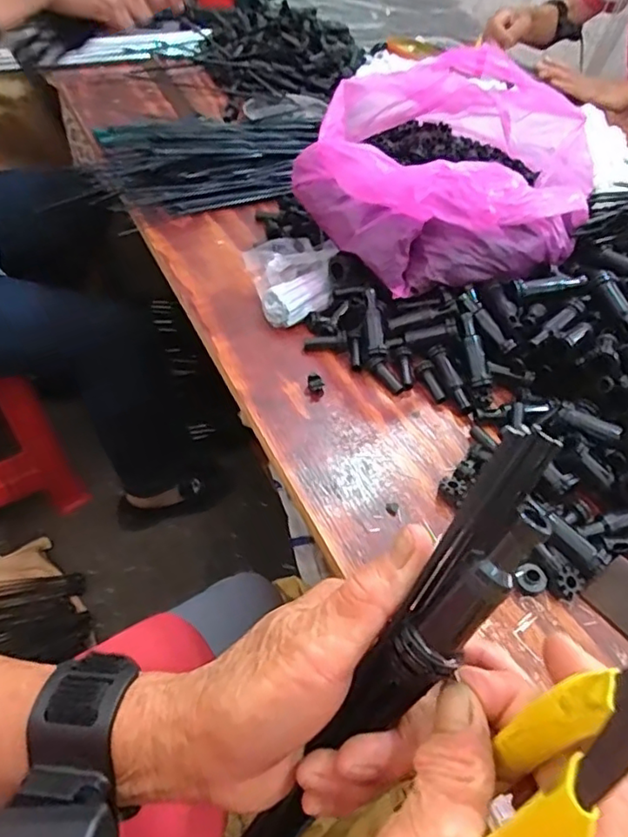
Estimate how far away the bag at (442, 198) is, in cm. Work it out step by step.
Endpoints: (292, 170), (593, 170)
Real span ~ 28.9 cm
Span in the image = 593 - 292 = 301 px
Focal length ~ 590 px
Distance from the camera = focal length * real span / span in the image = 590 * 28.9 / 301 = 56.6 cm
